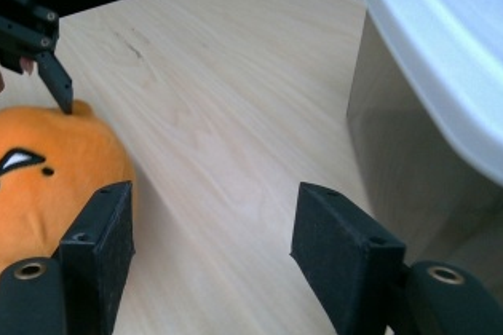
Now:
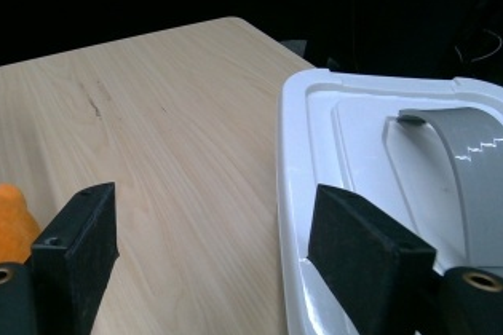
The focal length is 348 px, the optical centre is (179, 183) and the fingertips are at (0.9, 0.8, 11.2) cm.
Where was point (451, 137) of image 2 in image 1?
out of view
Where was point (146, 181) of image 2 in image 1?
[202, 107]
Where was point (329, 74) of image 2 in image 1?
out of view
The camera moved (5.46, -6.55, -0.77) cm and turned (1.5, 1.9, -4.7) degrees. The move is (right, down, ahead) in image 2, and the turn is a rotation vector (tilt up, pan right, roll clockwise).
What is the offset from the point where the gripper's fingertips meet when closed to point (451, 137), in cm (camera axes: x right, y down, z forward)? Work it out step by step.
Match in image 1: out of view, so can't triangulate
Depth ~ 16.3 cm
Right of the camera ~ 12.9 cm
Down from the camera ~ -2.2 cm
From the fingertips = (right, down, depth) - fingertips = (12.9, -2.2, 16.3) - (0.9, 0.8, 11.2) = (12.0, -3.0, 5.1) cm
Between the fingers? no
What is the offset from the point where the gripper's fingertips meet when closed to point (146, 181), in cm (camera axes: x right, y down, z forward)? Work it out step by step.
Match in image 1: (202, 107)
Lens distortion: small
Without the rotation = (202, 107) rotated by (-1.5, -1.9, 4.7) degrees = (196, 118)
Shift in y = 118 - 181 = -63 px
Pixels from centre = 118 - 183 = -65 px
Depth = (focal length * move down - pixels from centre * move ahead) / shift = (348 * (-6.55) - (-65) * (-0.77)) / (-63) = (-2279.4 - 50.05) / (-63) = -2329.45 / (-63) = 37.0 cm
Right of the camera = (x - centre x) * depth / focal length = (146 - 179) * 37.0 / 348 = -3.5 cm
Down from the camera = (y - centre y) * depth / focal length = (181 - 183) * 37.0 / 348 = -0.2 cm
From the fingertips = (right, down, depth) - fingertips = (-3.5, -0.2, 37.0) - (0.9, 0.8, 11.2) = (-4.4, -1.0, 25.8) cm
Between the fingers? no
